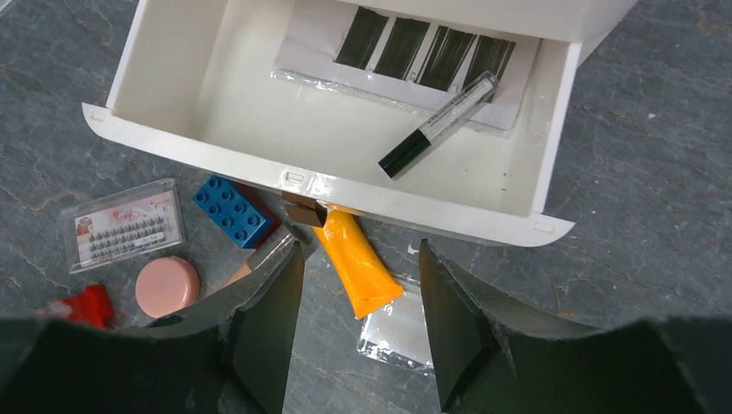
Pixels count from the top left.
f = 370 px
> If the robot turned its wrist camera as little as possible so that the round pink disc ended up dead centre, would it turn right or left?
left
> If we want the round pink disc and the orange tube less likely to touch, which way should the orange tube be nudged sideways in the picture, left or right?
right
